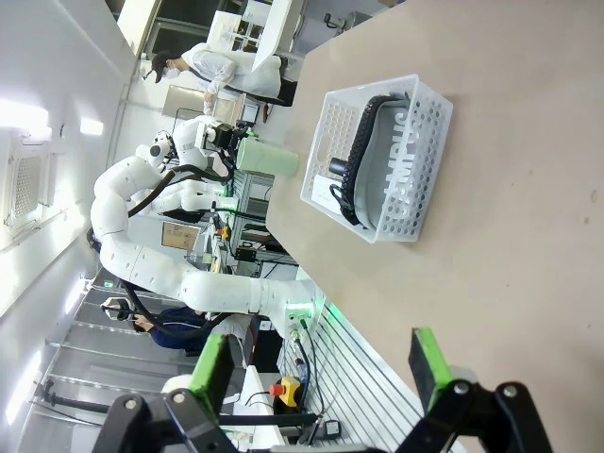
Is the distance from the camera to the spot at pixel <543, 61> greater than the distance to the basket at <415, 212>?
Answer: Nope
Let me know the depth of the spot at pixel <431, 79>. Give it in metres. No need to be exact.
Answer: 0.45m
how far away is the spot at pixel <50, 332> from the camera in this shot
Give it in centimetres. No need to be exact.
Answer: 292cm
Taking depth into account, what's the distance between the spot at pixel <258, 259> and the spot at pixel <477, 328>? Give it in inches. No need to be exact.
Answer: 98in
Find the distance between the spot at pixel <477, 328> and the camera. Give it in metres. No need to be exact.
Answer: 0.32m
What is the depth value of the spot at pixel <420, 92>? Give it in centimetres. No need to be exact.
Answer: 37cm
